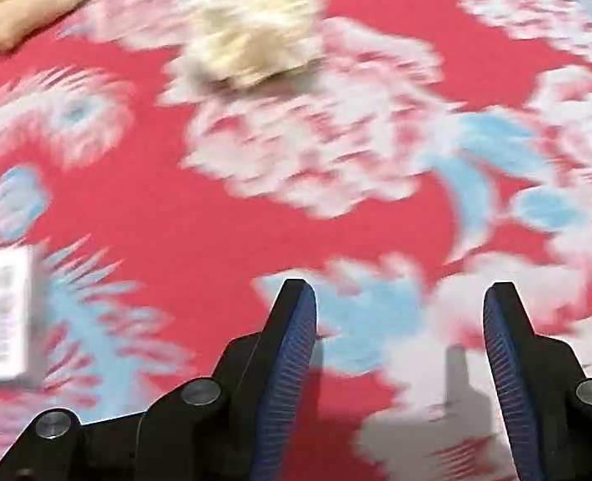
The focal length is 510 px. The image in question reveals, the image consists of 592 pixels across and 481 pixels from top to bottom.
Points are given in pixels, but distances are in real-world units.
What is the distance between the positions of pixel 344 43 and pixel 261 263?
126 millimetres

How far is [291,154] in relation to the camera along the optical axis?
0.705 feet

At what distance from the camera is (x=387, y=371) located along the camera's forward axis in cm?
17.1

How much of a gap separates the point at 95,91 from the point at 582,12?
0.291 m

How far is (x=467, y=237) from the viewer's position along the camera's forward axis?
193 millimetres

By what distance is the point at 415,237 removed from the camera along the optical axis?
7.63 inches

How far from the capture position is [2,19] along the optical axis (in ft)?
0.798

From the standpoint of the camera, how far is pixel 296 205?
0.203 meters

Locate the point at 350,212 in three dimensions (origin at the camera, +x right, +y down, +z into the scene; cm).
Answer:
(2.1, -1.1, 20.0)

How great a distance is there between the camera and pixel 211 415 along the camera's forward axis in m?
0.081

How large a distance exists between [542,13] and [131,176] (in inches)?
9.77

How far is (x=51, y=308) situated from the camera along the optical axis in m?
0.185

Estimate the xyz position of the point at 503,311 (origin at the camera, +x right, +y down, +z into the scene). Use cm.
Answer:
(4.3, 1.6, 10.3)

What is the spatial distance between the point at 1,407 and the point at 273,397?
13.9 cm

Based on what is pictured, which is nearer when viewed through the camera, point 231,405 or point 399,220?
point 231,405

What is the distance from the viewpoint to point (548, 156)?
210 millimetres

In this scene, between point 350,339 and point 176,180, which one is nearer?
point 350,339

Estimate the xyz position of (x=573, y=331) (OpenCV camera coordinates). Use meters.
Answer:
(0.102, 0.038, 0.172)

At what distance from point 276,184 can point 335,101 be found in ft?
0.172

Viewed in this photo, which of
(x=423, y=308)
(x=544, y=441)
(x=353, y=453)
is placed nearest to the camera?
(x=544, y=441)

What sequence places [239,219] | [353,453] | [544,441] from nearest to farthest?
[544,441] → [353,453] → [239,219]

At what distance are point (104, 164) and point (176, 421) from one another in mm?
163
